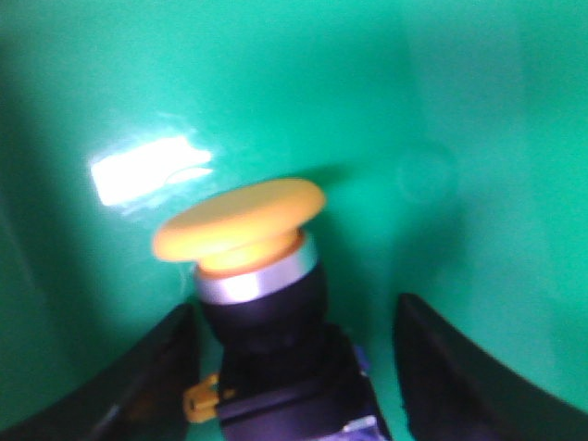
In camera coordinates, point (268, 275) has a depth of 9.1 cm.
Point (99, 352) has a depth from the camera of 12.0 cm.
Point (554, 384) lies at roughly 13.8 cm from the camera.
From the lens, point (111, 214) is about 11.6 cm away.
